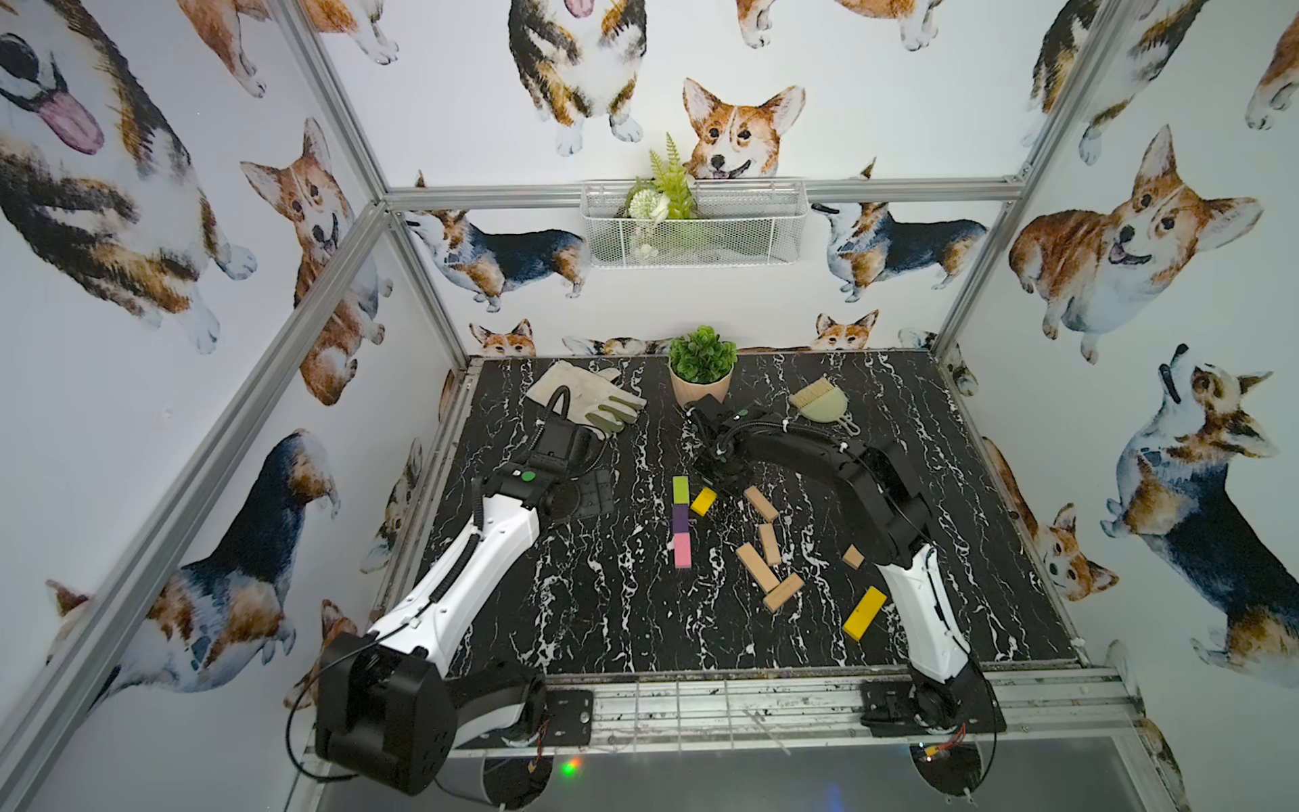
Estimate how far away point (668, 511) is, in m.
0.971
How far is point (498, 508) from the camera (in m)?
0.543
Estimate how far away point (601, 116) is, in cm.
85.9
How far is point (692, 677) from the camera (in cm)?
80.8
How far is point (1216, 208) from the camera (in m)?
0.643
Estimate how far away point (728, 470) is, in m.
0.850
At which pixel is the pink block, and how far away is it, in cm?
(682, 545), 92.1 cm
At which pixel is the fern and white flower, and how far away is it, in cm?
(666, 194), 83.4 cm
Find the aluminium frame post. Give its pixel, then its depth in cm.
(295, 15), 71.4 cm
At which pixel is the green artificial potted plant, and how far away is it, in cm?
(703, 356), 102.8 cm
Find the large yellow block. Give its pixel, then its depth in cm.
(871, 603), 85.7 cm
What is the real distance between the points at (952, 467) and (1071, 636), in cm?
33.6
